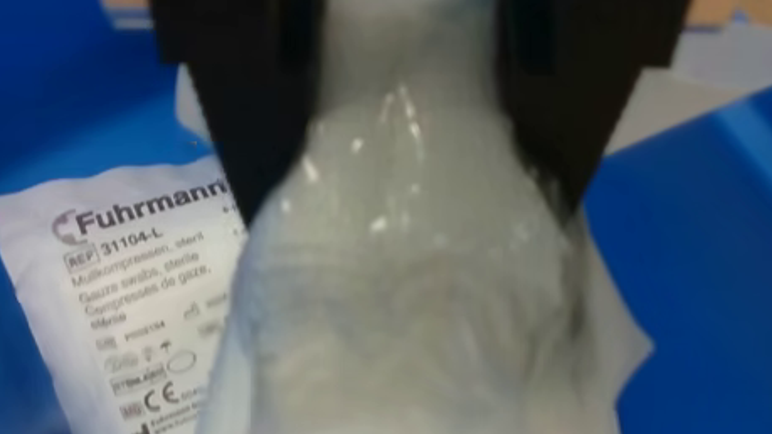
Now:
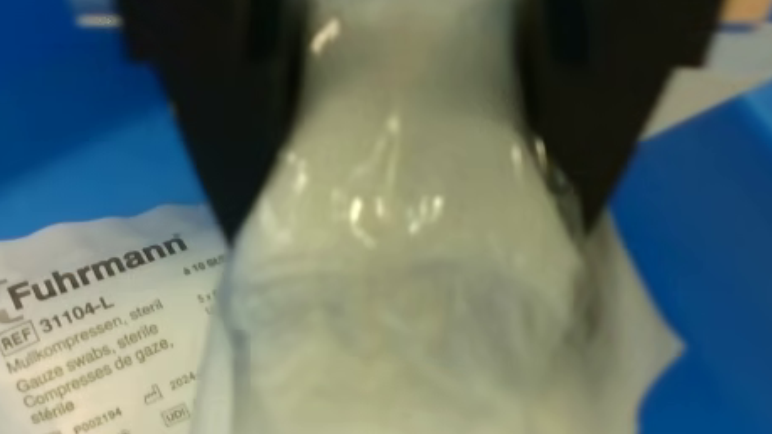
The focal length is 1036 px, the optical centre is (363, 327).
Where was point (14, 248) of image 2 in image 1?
[81, 184]
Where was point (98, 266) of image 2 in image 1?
[151, 202]
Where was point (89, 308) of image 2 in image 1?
[142, 236]
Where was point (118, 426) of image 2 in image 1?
[161, 335]
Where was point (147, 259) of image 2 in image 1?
[192, 199]
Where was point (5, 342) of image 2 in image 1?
[72, 261]
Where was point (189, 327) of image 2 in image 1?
[224, 256]
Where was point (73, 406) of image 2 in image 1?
[125, 317]
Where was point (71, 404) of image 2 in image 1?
[123, 315]
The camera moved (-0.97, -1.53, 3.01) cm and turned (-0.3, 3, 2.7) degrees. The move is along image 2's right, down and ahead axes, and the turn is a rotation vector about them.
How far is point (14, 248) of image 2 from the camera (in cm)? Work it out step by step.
In image 1: (81, 184)
Lens distortion: small
Without the rotation = (81, 184) rotated by (0.3, -3, -2.7) degrees = (15, 191)
Parallax in y = 191 - 248 = -57 px
Pixels from centre = 191 - 327 = -136 px
Depth = (focal length × move down - pixels from centre × move ahead) / parallax = (1036 × (-1.53) - (-136) × 3.01) / (-57) = (-1585.08 - (-409.36)) / (-57) = -1175.72 / (-57) = 20.6 cm
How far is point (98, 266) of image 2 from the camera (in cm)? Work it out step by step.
In image 1: (151, 202)
Lens distortion: small
Without the rotation = (151, 202) rotated by (0.3, -3, -2.7) degrees = (88, 206)
Parallax in y = 206 - 266 = -60 px
Pixels from centre = 206 - 327 = -121 px
Depth = (focal length × move down - pixels from centre × move ahead) / parallax = (1036 × (-1.53) - (-121) × 3.01) / (-60) = (-1585.08 - (-364.21)) / (-60) = -1220.87 / (-60) = 20.3 cm
